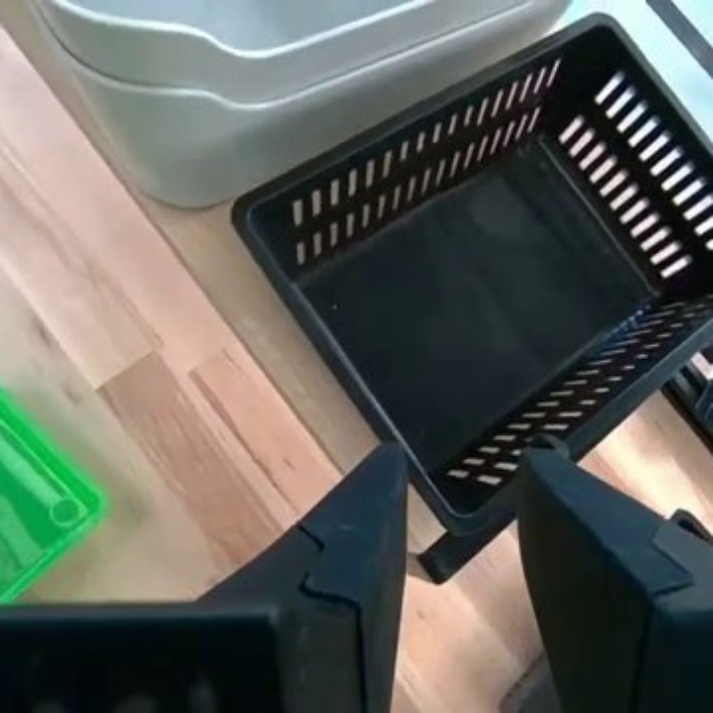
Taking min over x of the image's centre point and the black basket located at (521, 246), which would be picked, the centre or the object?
the centre
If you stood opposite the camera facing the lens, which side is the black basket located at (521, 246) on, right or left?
left
